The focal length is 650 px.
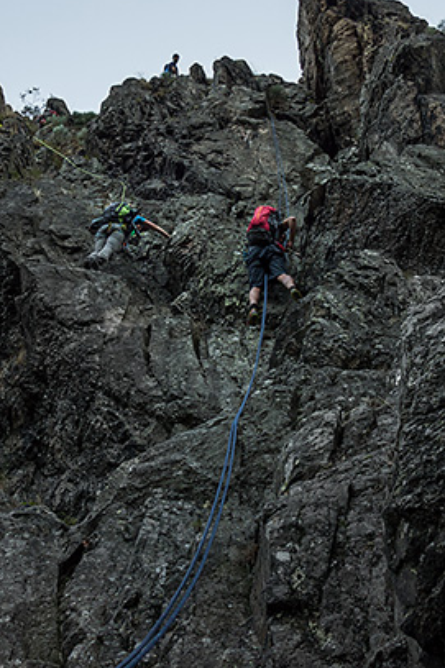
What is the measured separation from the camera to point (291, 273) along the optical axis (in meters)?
11.2

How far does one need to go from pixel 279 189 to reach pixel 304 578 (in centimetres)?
1239

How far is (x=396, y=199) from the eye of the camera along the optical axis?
1013cm

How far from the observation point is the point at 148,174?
17.7m

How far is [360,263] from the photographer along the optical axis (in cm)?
968

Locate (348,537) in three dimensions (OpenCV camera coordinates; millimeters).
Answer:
(955, 1537, 5174)

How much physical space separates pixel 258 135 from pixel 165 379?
10.7 meters

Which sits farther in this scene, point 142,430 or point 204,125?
point 204,125

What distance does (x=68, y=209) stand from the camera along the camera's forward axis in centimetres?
1443

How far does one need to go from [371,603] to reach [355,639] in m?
0.27

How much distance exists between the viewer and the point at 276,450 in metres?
7.20

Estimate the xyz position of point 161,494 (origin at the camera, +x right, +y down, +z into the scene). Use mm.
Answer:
(-645, 1677, 6971)

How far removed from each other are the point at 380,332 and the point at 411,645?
4.95 metres

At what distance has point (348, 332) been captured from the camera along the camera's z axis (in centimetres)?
852

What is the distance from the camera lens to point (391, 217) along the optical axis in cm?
1012

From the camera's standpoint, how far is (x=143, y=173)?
58.4 ft

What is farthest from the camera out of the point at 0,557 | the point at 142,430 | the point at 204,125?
the point at 204,125

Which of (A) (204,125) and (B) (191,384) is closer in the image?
(B) (191,384)

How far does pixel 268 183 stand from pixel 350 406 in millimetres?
10540

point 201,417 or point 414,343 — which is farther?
point 201,417

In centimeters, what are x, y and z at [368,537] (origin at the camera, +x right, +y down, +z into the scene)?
(109, 151, 511)

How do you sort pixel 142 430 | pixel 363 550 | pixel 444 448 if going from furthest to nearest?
pixel 142 430, pixel 363 550, pixel 444 448

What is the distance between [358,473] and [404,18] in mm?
18263
